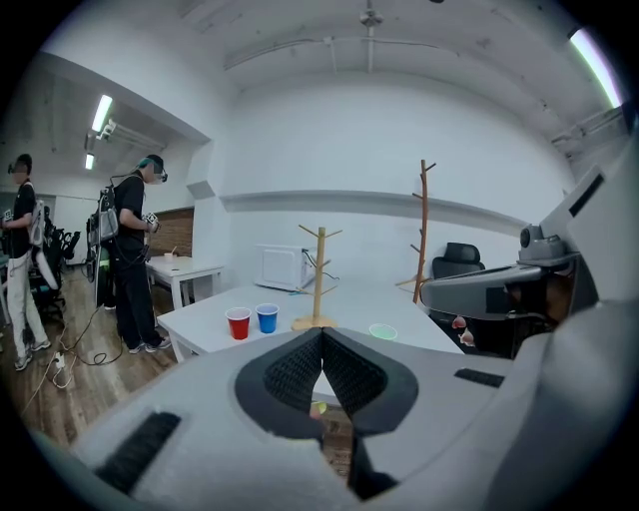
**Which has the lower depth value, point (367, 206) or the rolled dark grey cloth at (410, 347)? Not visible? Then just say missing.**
missing

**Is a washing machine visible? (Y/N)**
N.

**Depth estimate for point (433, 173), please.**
It's about 39.6 inches away.

